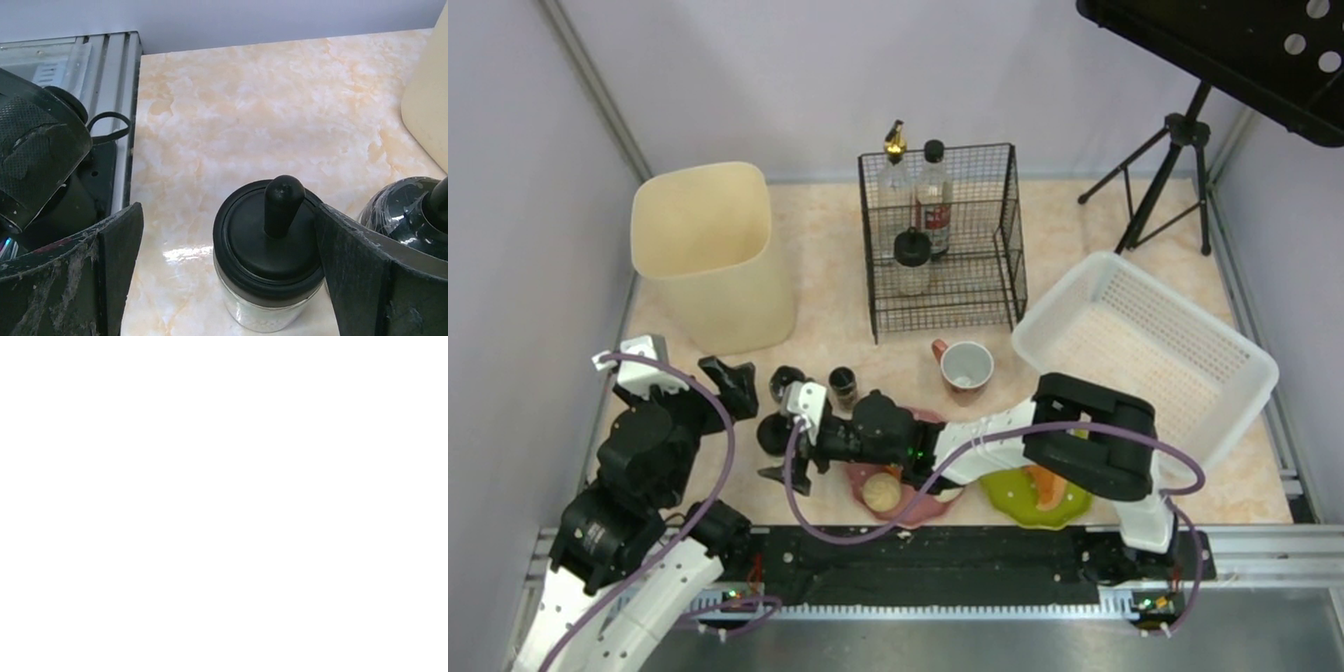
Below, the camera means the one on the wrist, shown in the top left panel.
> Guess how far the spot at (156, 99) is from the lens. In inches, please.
14.6 inches
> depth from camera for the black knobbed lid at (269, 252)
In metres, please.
0.138 metres
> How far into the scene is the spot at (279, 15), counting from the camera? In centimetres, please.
45.3 centimetres
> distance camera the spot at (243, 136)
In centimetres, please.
32.8 centimetres
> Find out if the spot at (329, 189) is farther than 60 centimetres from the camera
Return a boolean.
False
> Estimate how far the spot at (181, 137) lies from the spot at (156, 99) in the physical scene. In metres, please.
0.071 metres
